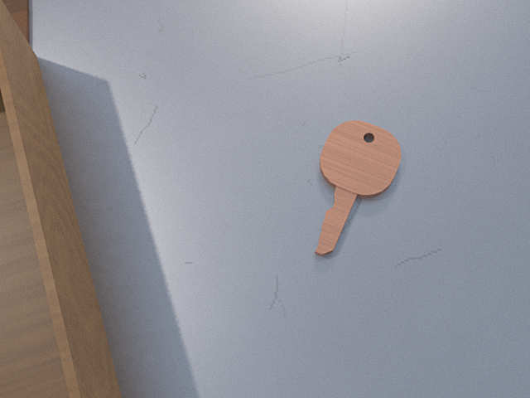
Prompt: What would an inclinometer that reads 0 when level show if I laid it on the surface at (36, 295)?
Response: 0°

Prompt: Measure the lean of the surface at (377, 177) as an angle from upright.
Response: 90°

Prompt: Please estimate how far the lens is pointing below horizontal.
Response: 70°

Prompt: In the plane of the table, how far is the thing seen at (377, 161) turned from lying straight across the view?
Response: 66°

